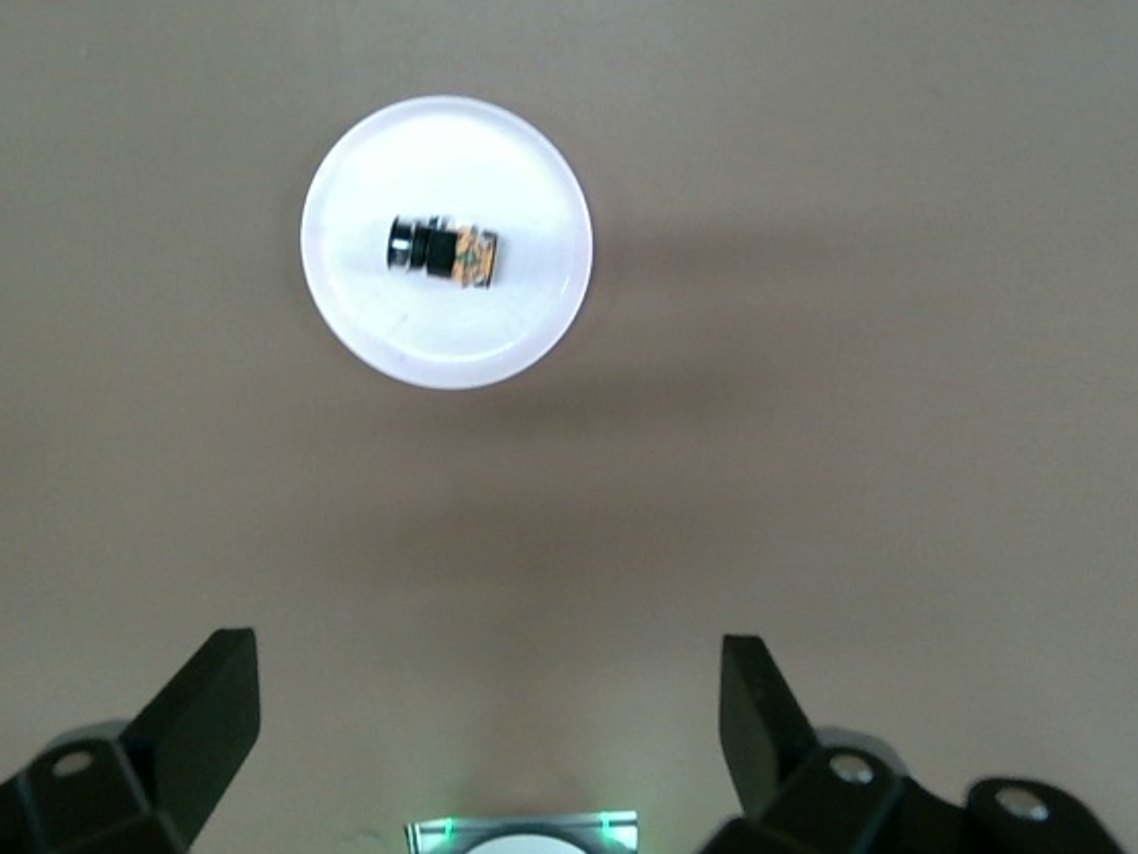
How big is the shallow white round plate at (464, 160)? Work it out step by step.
Actual size ≈ 18.5 cm
Opposite edges: (446, 97), (446, 387)
Size in pixels = 387 - 97 = 290 px
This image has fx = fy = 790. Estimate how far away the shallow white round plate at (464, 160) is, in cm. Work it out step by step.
Depth = focal length * actual size / size in pixels = 790 * 18.5 / 290 = 50.4 cm
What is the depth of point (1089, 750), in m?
0.64
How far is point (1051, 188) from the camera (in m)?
0.51
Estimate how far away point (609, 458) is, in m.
0.56
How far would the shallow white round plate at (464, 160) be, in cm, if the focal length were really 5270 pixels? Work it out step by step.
Depth = focal length * actual size / size in pixels = 5270 * 18.5 / 290 = 336.2 cm
